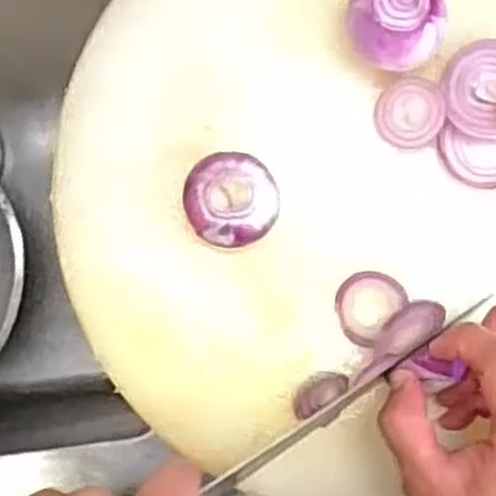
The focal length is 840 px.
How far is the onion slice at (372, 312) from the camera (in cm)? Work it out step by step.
Endpoints: (393, 278), (345, 336)
Physical size ≈ 4.2 cm
Apparent size = √((393 − 345)² + (336 − 278)²) = 75 px
Depth = focal length × physical size / apparent size = 840 × 4.2 / 75 = 47.0 cm
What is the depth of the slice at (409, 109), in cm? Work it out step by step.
Endpoints: (409, 76), (409, 150)
Physical size ≈ 4.1 cm
Apparent size = 150 − 76 = 74 px
Depth = focal length × physical size / apparent size = 840 × 4.1 / 74 = 46.5 cm
